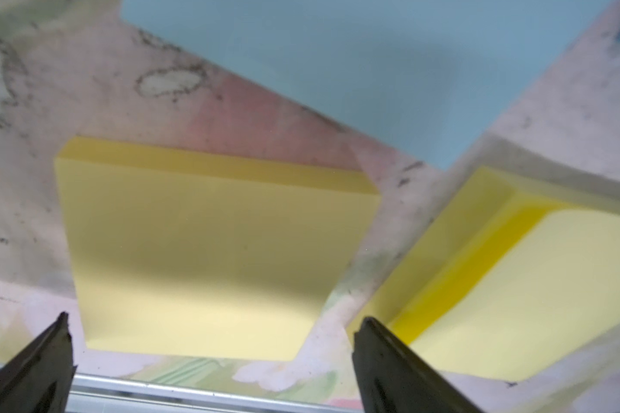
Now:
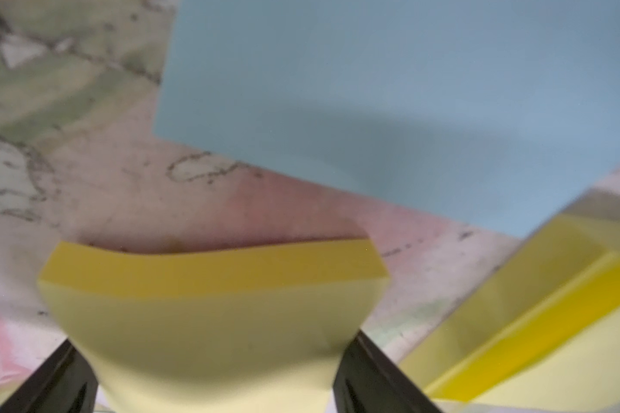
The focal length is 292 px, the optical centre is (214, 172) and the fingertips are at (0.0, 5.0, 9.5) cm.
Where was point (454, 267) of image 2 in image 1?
[395, 217]
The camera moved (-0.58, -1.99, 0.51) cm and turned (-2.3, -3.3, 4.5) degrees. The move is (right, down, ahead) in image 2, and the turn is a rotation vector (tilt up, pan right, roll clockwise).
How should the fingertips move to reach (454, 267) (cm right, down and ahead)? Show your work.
Match in image 1: (395, 217)
Lens distortion: small
Corrected for the turn = (395, 217) rotated by (2.3, 3.3, -4.5) degrees = (421, 191)
Disparity in y = 191 - 267 = -76 px
Pixels from centre = 191 - 172 = 19 px
Depth = (focal length * move down - pixels from centre * move ahead) / disparity = (292 * (-1.99) - 19 * 0.51) / (-76) = (-581.08 - 9.69) / (-76) = -590.77 / (-76) = 7.8 cm
Right of the camera = (x - centre x) * depth / focal length = (454 - 214) * 7.8 / 292 = 6.4 cm
Down from the camera = (y - centre y) * depth / focal length = (267 - 172) * 7.8 / 292 = 2.5 cm
From the fingertips = (right, down, depth) - fingertips = (6.4, 2.5, 7.8) - (0.0, 5.0, 9.5) = (6.4, -2.5, -1.7) cm
Is that point where the fingertips would close? no
